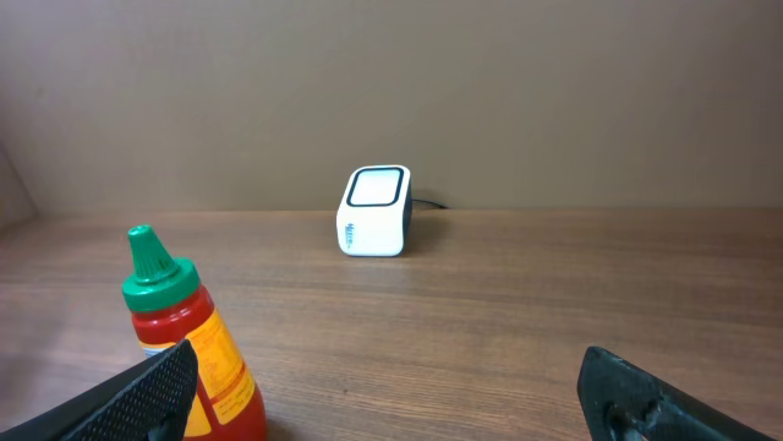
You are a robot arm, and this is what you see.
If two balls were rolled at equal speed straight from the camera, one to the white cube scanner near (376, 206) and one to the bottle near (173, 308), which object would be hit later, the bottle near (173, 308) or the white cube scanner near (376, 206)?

the white cube scanner

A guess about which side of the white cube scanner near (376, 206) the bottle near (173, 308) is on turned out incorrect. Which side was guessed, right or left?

right

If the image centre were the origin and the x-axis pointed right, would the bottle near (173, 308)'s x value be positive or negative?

negative

